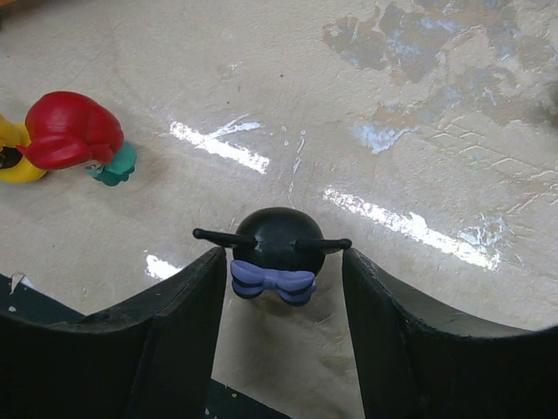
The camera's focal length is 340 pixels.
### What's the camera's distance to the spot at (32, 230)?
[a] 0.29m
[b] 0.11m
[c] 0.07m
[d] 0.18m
[d]

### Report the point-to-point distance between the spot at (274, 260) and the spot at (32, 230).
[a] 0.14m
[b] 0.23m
[a]

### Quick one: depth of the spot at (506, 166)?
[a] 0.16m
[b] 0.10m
[a]

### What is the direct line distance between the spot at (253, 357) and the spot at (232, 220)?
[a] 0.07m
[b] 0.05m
[a]

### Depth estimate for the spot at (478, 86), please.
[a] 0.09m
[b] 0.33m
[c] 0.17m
[c]

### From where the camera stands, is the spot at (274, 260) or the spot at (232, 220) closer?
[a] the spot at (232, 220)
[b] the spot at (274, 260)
[b]

